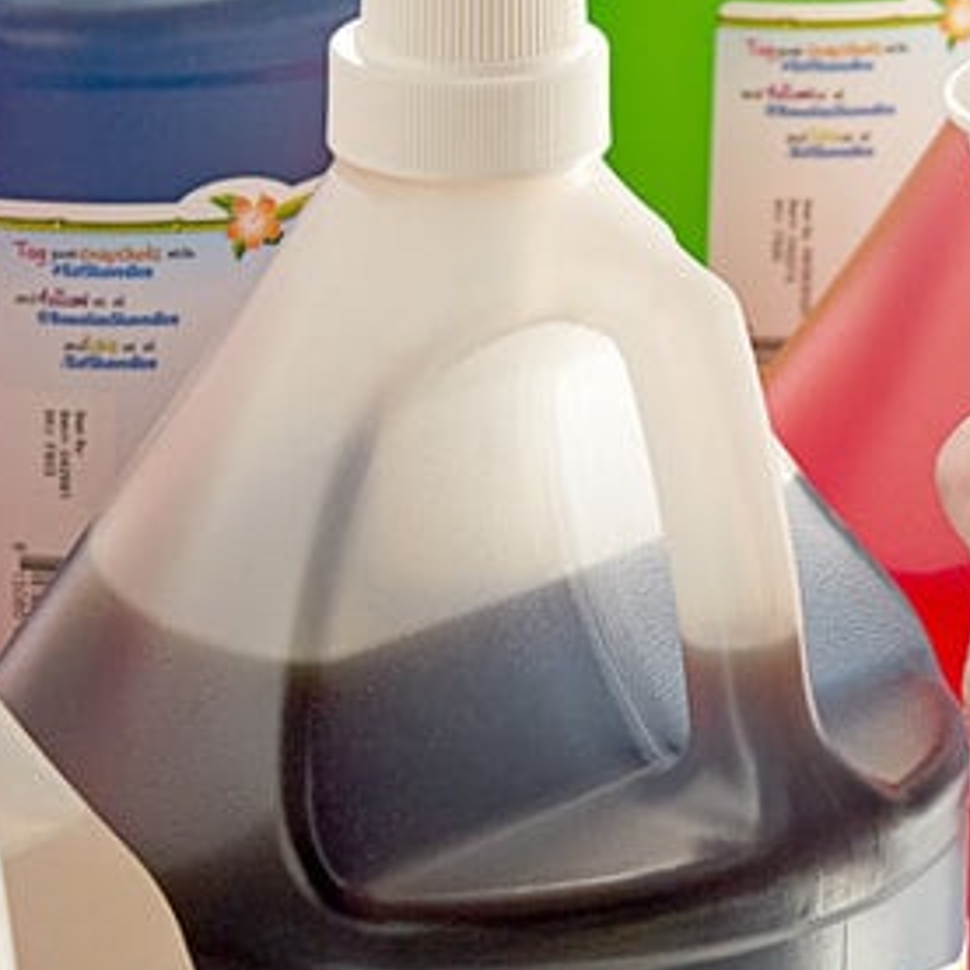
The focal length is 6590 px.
Input: Report the point-to-point distance between the gallon jug at pixel (530, 716) and the white bottle cap at pixel (470, 57). Report lengths in m. Use a full sentence.
Output: distance from the gallon jug at pixel (530, 716) to the white bottle cap at pixel (470, 57) is roughly 0.103 meters
